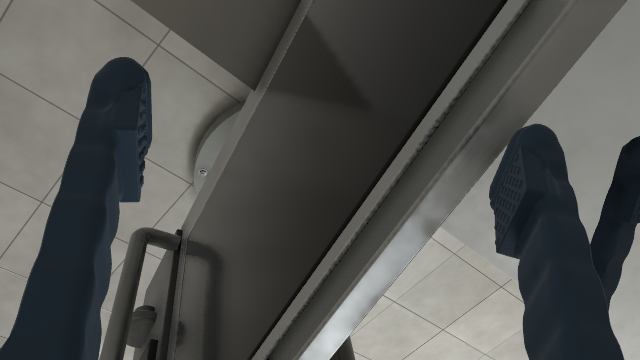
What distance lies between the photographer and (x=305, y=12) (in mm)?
445

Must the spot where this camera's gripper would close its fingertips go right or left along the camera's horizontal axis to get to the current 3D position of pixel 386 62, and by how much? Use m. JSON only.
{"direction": "right", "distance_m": 0.031}

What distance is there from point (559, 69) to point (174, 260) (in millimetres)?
499

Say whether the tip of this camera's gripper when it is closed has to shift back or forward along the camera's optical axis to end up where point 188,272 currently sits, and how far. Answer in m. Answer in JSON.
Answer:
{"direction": "forward", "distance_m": 0.333}

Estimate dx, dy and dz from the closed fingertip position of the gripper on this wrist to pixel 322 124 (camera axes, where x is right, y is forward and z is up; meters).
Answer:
(-0.002, 0.139, 0.018)

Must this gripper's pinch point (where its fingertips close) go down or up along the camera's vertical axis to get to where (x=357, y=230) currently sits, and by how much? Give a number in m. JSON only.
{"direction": "down", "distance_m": 0.040}

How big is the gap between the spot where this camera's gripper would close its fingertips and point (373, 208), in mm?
59

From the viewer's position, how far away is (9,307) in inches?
64.92

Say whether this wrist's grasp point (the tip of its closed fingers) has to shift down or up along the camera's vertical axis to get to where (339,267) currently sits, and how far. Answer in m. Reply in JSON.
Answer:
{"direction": "down", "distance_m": 0.058}

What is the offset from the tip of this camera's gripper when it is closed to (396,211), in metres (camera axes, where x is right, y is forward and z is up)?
(0.029, 0.037, -0.030)

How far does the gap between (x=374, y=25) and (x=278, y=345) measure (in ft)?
0.621

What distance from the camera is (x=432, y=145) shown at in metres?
0.206

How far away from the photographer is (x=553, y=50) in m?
0.171

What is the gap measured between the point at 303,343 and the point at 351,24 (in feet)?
0.667

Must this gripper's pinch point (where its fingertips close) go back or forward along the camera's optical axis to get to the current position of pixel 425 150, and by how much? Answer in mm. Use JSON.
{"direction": "forward", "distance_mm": 33}

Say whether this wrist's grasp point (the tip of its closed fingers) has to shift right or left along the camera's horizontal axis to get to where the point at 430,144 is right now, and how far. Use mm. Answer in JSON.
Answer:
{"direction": "right", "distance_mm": 42}

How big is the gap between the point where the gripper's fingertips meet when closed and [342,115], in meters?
0.118

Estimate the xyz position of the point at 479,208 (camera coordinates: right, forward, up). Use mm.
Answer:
(217, 684, -39)

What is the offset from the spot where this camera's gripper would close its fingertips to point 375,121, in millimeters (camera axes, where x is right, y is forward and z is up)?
(24, 75, 13)

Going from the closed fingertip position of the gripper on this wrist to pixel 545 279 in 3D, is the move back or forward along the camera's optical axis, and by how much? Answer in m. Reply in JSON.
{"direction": "back", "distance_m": 0.057}
